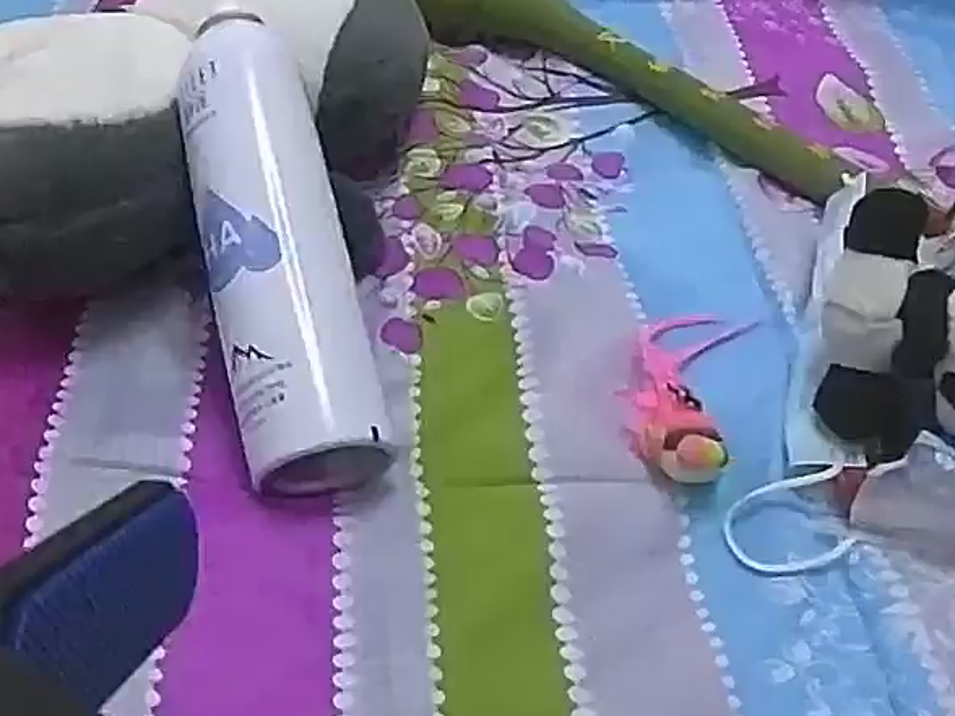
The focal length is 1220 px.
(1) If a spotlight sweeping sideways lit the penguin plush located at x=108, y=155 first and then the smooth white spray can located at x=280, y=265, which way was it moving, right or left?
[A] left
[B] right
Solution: [B] right
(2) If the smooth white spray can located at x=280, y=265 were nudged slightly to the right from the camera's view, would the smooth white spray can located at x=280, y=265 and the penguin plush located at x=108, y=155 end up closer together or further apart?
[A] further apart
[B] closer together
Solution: [A] further apart
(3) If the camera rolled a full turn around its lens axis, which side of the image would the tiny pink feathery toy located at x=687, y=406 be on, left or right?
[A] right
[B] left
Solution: [A] right
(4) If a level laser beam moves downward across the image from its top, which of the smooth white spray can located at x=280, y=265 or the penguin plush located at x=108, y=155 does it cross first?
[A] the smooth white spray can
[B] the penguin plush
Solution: [B] the penguin plush
